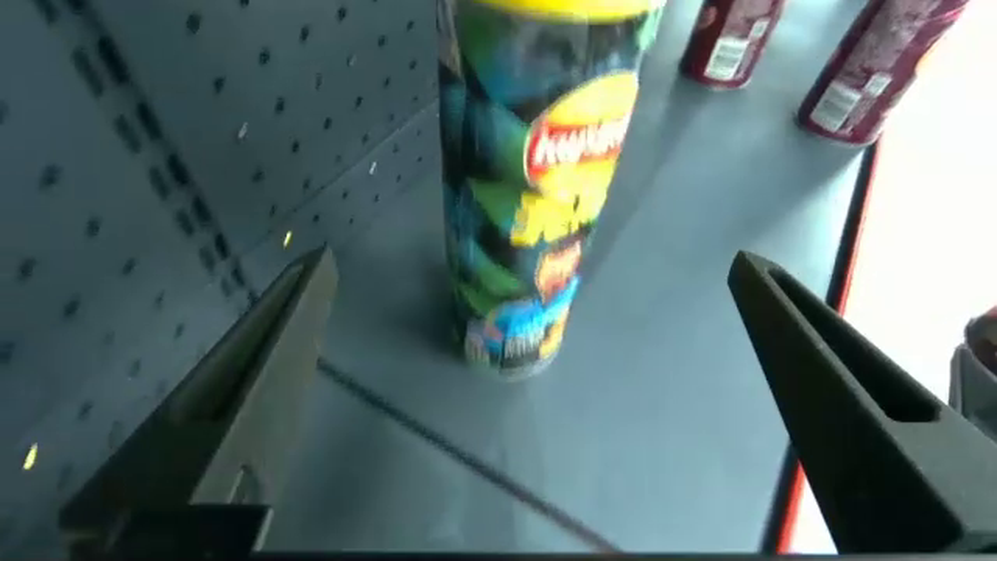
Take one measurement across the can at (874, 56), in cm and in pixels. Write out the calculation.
Physical size: about 6.0 cm
Edges: (845, 37), (912, 82)
Apparent size = sqrt((912 - 845)^2 + (82 - 37)^2) = 81 px
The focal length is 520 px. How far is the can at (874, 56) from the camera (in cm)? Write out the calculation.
Distance = focal length * physical size / apparent size = 520 * 6.0 / 81 = 38.5 cm
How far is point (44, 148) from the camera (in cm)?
17.7
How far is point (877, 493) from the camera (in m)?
0.078
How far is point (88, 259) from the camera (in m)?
0.205
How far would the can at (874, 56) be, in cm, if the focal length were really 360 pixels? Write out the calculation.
Distance = focal length * physical size / apparent size = 360 * 6.0 / 81 = 26.7 cm
